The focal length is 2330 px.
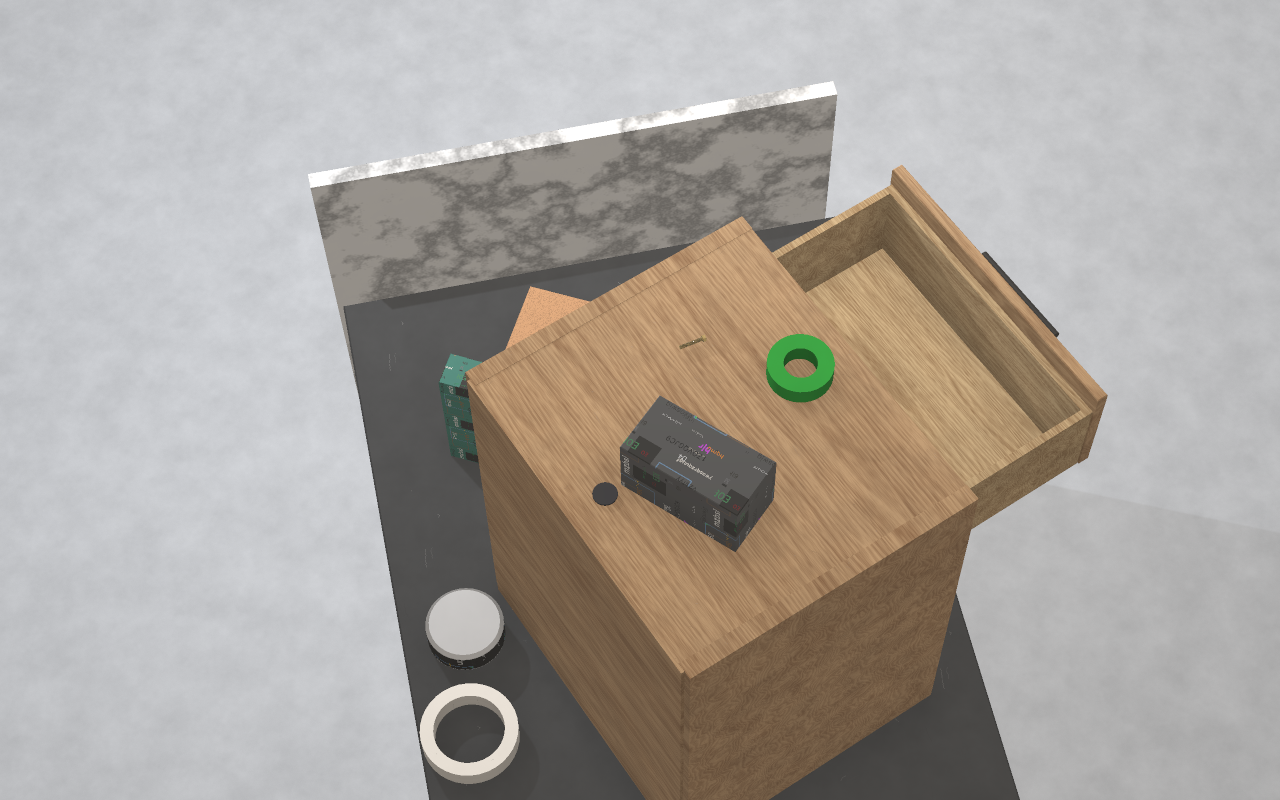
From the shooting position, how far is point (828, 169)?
2879mm

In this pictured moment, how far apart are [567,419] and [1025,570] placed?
4.545 ft

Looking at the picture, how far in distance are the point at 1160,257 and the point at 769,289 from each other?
1578 mm

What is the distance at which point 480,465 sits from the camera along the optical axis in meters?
2.322

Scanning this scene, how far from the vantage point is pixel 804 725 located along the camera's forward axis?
7.623ft

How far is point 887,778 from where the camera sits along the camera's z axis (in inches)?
96.75

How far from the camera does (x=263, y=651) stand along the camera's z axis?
3325 millimetres

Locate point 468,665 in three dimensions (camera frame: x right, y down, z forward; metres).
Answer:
(-0.185, 0.286, 2.511)

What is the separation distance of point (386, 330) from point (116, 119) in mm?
1254

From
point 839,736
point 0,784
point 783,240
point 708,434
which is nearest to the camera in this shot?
point 708,434

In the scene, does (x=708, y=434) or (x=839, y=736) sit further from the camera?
(x=839, y=736)

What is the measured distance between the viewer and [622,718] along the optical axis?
2.344 meters

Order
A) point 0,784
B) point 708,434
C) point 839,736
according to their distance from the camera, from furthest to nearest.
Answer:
point 0,784
point 839,736
point 708,434

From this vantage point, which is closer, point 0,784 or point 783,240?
point 783,240

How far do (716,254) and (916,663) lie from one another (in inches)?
18.91

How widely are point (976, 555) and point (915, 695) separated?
3.085 feet

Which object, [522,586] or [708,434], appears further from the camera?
[522,586]

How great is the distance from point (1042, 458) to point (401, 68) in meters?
1.900

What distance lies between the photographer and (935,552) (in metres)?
2.156

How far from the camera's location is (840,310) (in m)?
2.384

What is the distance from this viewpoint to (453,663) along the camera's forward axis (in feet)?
8.234

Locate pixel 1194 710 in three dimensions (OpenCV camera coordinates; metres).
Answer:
(0.776, 0.435, 3.263)

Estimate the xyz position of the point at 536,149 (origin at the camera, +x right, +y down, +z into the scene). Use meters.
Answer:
(-0.121, -0.292, 2.718)
